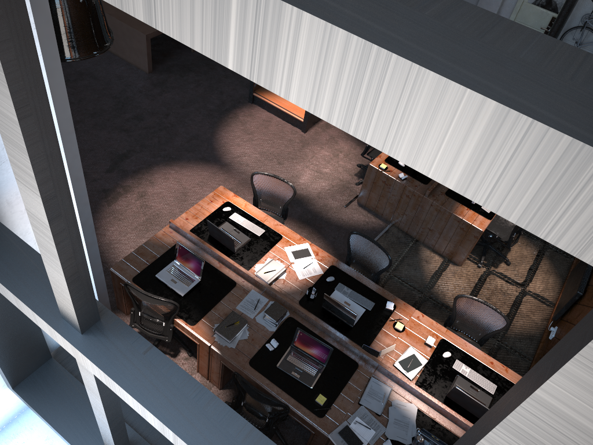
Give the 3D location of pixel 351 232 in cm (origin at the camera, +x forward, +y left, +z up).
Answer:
(575, -61, -11)

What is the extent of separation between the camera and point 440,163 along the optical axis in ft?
0.95

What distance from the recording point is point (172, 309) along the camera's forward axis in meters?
5.05

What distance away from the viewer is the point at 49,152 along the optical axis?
0.72 m

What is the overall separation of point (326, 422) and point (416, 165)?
459cm

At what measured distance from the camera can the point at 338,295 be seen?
17.8 feet

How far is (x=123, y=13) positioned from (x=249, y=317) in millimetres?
6400

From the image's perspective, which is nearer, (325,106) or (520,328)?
(325,106)

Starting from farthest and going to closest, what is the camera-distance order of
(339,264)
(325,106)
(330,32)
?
(339,264)
(325,106)
(330,32)

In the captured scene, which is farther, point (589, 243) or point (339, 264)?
point (339, 264)

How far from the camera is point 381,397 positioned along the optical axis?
15.6ft

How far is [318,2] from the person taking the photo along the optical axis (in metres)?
0.30

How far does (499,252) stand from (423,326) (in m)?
2.46

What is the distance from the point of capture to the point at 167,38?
9900 mm

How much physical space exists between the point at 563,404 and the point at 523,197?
19cm

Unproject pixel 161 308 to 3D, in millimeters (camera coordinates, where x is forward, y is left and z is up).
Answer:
(5057, 1331, -847)

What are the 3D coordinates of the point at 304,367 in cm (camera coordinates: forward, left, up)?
(482, -8, -136)

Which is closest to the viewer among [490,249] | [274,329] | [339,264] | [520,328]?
[274,329]

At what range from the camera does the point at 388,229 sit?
7320 millimetres

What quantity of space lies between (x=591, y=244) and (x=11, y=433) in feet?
6.94

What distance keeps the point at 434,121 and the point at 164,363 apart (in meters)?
0.88

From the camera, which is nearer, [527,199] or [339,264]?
[527,199]

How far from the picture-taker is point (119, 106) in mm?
8248
